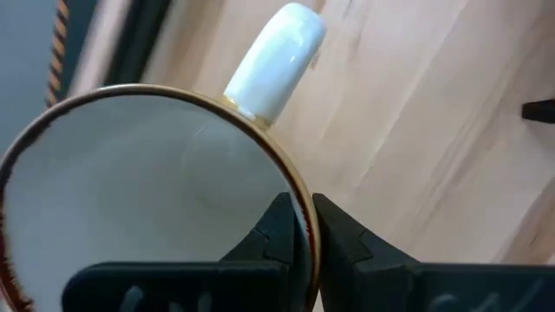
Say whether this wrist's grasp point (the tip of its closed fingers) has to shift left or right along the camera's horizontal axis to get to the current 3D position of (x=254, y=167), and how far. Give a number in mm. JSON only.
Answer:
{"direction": "left", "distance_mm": 20}

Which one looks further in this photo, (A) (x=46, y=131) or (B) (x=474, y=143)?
(B) (x=474, y=143)

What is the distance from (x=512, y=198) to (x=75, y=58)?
35.0 cm

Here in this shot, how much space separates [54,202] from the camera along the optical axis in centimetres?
10.1

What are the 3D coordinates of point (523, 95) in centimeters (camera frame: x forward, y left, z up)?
(20.6, -18.1, 4.6)

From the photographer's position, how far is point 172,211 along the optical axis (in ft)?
0.39

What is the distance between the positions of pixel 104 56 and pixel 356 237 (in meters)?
0.21

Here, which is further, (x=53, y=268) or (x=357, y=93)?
(x=357, y=93)

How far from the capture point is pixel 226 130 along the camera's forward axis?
4.20 inches

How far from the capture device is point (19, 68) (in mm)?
213

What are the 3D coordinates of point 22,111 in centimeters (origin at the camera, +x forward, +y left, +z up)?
(22.0, 20.3, 3.7)

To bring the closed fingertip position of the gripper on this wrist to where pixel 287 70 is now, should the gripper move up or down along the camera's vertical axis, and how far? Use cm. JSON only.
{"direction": "up", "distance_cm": 5.0}

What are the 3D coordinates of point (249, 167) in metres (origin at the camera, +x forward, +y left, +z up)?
(0.112, 0.012, -0.004)

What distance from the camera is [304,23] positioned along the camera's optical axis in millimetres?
102

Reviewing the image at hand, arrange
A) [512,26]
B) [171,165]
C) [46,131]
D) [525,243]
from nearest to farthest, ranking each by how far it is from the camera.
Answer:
[46,131] → [171,165] → [512,26] → [525,243]

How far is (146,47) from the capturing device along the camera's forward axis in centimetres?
19.8

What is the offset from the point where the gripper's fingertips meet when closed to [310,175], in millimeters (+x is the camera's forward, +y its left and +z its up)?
(112, -14, 6)

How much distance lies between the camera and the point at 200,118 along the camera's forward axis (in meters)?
0.10

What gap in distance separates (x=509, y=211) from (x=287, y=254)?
0.813 feet

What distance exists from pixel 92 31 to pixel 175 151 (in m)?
0.14

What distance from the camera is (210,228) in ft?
0.40

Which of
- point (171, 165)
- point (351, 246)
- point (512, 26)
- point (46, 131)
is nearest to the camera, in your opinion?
point (351, 246)

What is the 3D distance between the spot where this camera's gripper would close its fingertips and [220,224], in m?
0.04

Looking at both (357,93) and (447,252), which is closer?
(357,93)

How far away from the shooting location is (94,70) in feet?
0.64

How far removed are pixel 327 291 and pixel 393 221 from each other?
0.571ft

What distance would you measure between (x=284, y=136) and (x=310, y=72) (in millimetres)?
51
